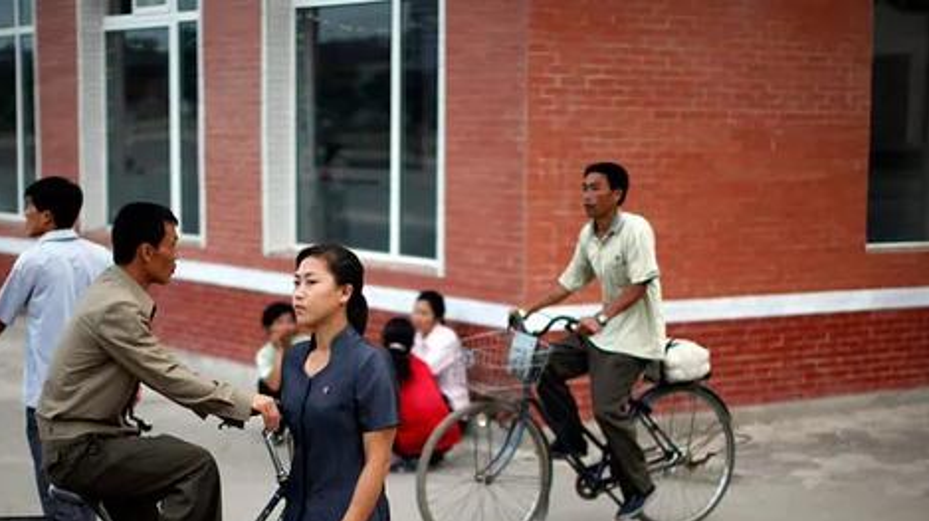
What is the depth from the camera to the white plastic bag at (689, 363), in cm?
1003.1
